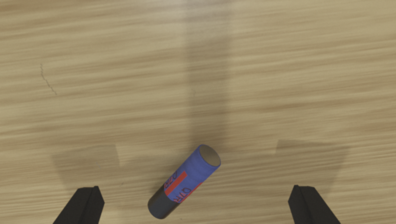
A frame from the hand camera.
measured depth of the battery: 12.8 cm
fingertip-to-battery lateral offset: left: 0.6 cm
